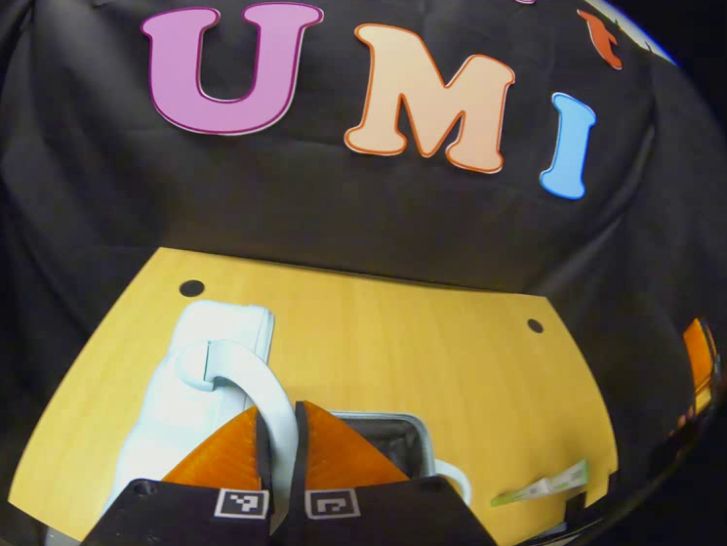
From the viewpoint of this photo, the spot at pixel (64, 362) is 575 mm away.
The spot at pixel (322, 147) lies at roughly 495 mm from the camera.
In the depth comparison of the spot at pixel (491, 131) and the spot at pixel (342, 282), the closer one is the spot at pixel (491, 131).
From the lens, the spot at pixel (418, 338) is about 567 mm away.
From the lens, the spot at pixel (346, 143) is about 491 mm away.
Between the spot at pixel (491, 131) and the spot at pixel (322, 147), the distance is 313 mm.
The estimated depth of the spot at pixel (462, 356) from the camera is 554 mm.
